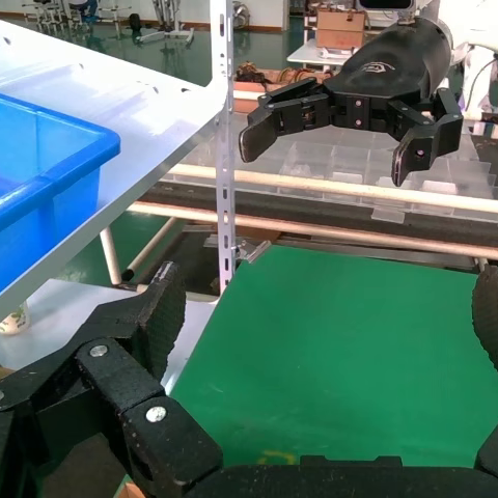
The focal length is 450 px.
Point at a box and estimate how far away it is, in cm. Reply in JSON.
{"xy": [340, 25], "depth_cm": 261.9}
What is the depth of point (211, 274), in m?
1.207
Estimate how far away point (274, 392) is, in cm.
52.7
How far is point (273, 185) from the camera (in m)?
0.881
